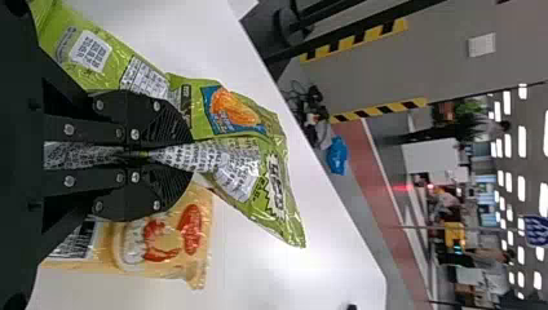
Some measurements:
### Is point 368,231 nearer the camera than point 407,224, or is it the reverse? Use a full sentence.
Measured from the camera, the closer of point 368,231 and point 407,224 is point 368,231.

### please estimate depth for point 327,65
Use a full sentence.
Point 327,65 has a depth from the camera of 2.19 m.

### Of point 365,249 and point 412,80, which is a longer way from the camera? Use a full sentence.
In terms of distance to the camera, between point 365,249 and point 412,80 the larger belongs to point 412,80.

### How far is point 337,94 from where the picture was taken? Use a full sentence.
From the look of it, point 337,94 is 2.32 m from the camera.

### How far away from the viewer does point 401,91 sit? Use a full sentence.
The camera is separated from point 401,91 by 2.10 m.

